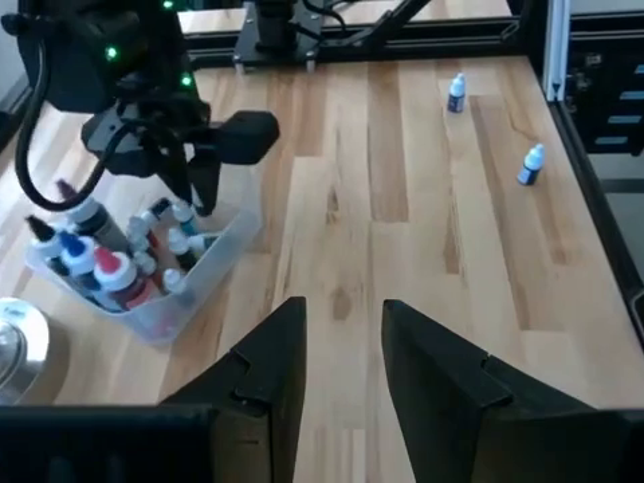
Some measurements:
- depth check: the spot at pixel (349, 95) vs the spot at pixel (99, 340), which is farther
- The spot at pixel (349, 95)
- Length of the straight line joining the spot at pixel (246, 302) and the tub at pixel (195, 274)? Roughly is fine. Write numbers in words.
- Two inches
- Please tell me the depth of the spot at pixel (54, 240) as seen from the camera. Roughly is fine. Write numbers in words.
- Fourteen inches
